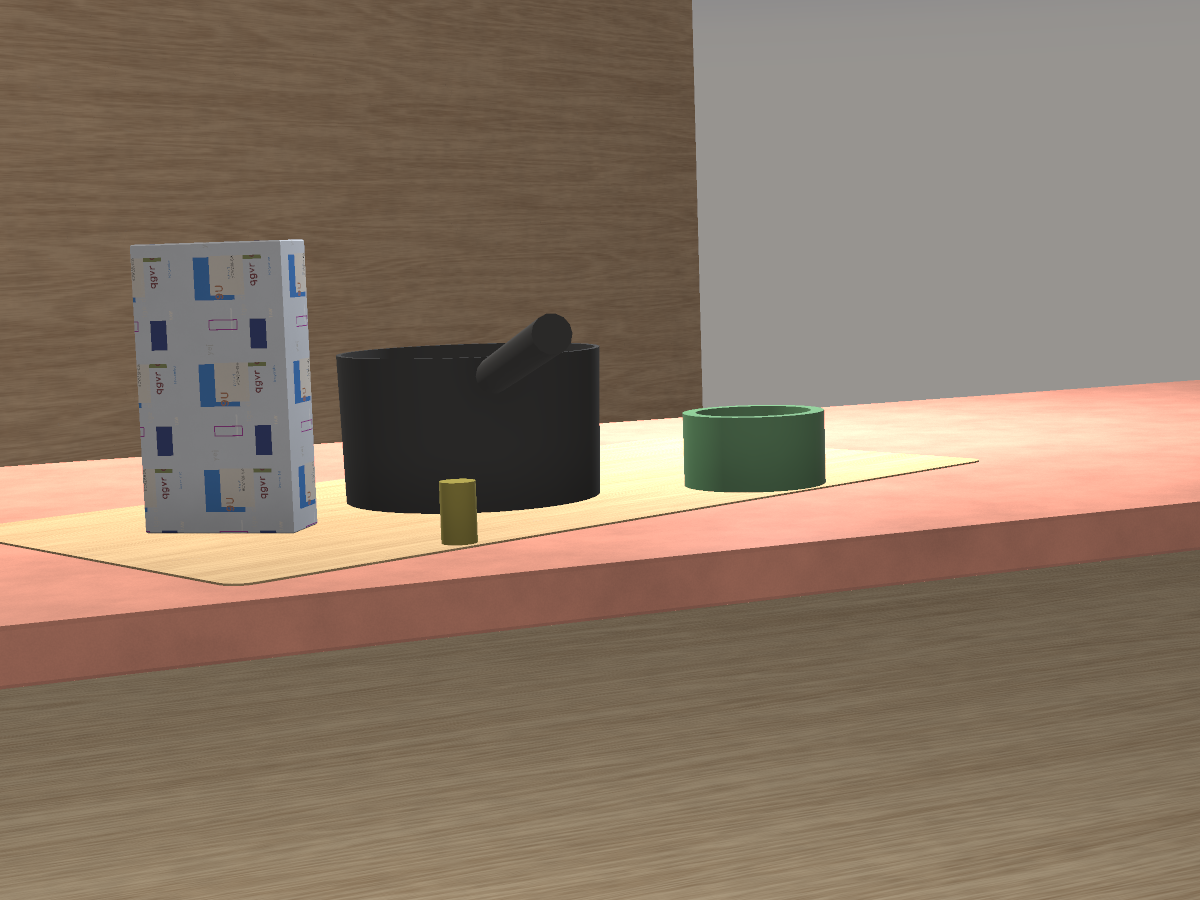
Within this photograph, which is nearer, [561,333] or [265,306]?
[561,333]

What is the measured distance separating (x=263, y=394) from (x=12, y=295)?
3.60 m

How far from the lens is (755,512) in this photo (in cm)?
117.4

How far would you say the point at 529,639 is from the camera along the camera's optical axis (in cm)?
456.7

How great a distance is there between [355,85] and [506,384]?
434.3cm

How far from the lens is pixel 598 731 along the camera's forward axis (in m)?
3.69

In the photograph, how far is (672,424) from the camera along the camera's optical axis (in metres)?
1.75

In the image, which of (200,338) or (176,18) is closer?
(200,338)

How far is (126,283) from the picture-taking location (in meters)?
4.78

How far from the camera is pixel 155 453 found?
1151 millimetres

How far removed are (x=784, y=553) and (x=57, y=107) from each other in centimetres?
390.7

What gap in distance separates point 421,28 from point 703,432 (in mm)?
4461

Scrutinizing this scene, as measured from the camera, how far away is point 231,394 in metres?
1.14

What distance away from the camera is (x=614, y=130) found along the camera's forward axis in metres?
6.22

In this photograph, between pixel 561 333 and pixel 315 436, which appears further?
pixel 315 436

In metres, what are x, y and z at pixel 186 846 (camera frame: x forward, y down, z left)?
(3.054, 0.615, 0.641)

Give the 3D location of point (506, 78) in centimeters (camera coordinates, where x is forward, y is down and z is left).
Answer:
(581.9, -109.8, 27.6)
